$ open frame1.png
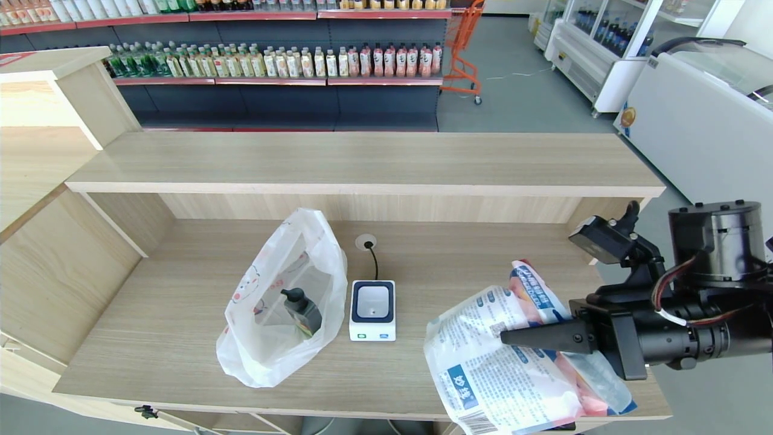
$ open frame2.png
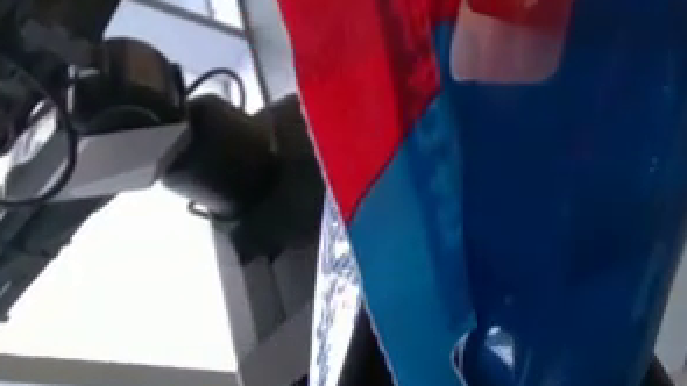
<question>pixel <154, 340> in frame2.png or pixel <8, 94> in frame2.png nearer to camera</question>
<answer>Pixel <8, 94> in frame2.png</answer>
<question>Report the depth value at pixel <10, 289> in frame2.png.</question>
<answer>64.1 cm</answer>
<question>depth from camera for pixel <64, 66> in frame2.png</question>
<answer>53.3 cm</answer>
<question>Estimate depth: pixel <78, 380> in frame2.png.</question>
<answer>195.7 cm</answer>
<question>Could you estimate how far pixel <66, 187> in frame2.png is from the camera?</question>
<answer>55.5 cm</answer>
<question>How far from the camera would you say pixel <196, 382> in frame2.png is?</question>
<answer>211.3 cm</answer>
